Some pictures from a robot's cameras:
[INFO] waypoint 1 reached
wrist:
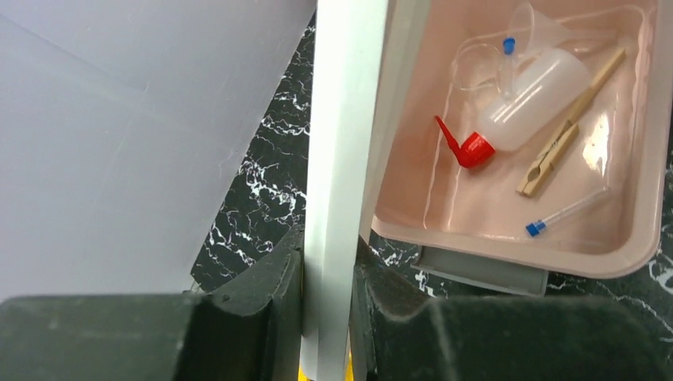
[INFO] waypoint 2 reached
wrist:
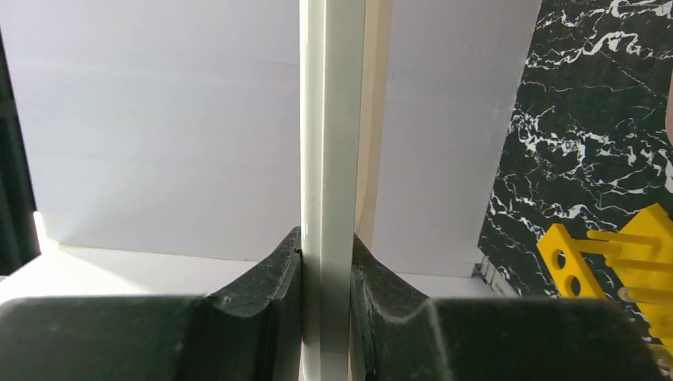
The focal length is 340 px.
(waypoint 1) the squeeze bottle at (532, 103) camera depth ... 0.35 m
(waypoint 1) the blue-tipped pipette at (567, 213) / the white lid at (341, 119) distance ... 0.36 m
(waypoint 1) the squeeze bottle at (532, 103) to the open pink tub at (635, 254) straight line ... 0.20 m
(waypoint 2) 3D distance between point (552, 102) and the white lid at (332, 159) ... 0.57 m
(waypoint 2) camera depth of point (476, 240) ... 0.75 m
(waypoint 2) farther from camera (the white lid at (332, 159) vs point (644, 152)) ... point (644, 152)
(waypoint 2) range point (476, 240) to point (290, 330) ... 0.74 m
